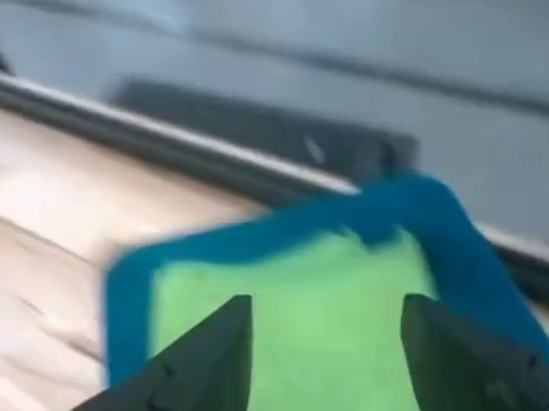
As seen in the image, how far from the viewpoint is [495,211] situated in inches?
54.25

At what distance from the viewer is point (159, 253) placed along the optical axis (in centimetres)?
25.5

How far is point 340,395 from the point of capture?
0.229m

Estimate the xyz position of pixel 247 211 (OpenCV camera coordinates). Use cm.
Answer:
(-1.9, 0.5, 34.9)

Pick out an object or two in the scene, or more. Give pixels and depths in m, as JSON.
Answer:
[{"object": "green towel", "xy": [325, 332], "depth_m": 0.247}]

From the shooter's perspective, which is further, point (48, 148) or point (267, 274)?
point (48, 148)

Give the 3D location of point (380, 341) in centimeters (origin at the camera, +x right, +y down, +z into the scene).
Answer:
(5.4, 7.0, 24.4)

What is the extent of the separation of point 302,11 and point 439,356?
2.387 meters

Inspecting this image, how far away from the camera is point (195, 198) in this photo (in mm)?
365

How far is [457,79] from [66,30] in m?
1.826

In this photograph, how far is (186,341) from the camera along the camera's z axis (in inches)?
3.09

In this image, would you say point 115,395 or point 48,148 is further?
point 48,148

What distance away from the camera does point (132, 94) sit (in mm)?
908

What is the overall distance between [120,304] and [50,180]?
0.664 ft

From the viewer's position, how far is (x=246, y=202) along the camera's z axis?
35.5cm

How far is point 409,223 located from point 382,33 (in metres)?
1.983

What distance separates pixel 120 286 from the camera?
24.2 centimetres

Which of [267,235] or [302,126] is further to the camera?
[302,126]
